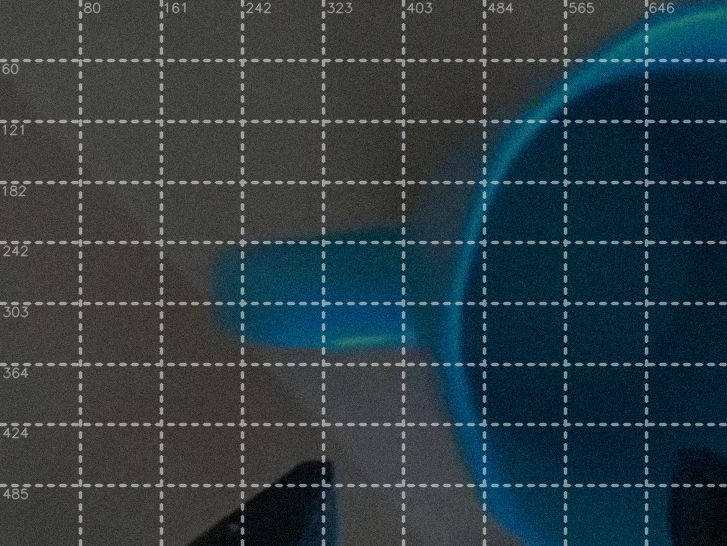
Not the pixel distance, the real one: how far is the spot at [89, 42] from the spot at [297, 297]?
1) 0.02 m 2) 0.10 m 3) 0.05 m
2)
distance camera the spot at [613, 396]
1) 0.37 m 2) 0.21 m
2)
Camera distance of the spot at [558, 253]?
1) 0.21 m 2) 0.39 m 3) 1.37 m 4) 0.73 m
1)
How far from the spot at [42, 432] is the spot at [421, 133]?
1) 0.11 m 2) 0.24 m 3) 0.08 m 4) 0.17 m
1)
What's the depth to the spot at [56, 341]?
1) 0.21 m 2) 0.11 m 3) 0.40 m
1)
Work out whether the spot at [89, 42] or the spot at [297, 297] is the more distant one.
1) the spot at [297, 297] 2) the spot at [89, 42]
2)
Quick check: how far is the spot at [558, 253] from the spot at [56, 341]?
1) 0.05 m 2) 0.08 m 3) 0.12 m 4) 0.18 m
3)
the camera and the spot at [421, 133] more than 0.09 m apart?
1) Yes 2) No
1)
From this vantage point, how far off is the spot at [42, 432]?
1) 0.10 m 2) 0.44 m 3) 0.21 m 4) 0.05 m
3)
